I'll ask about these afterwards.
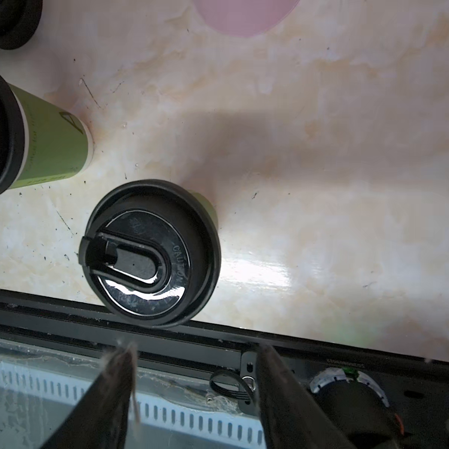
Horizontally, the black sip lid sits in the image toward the left.
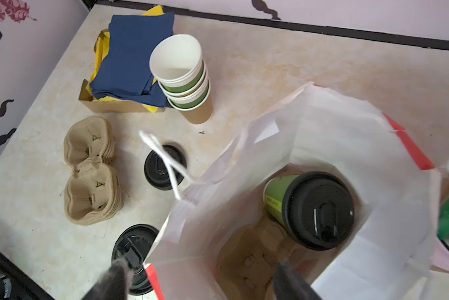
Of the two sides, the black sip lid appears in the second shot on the right.
